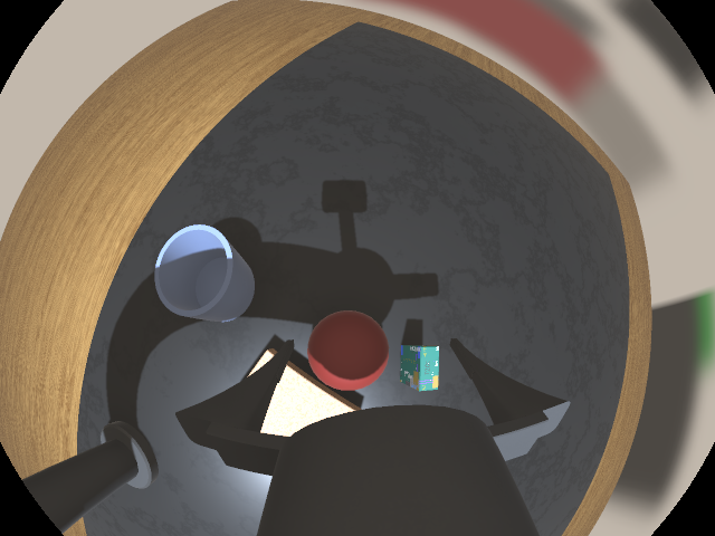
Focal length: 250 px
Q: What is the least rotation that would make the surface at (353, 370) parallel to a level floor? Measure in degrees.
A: 22
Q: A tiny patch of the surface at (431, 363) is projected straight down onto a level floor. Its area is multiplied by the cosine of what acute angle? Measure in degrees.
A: 0
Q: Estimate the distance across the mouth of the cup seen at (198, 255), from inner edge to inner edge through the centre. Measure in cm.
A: 6.6
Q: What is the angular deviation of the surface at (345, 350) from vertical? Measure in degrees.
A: 80
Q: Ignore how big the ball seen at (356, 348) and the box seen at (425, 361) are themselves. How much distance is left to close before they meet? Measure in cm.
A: 2.4
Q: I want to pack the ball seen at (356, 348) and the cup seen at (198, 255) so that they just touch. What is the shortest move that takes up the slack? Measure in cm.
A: 6.9
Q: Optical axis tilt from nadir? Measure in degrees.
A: 18
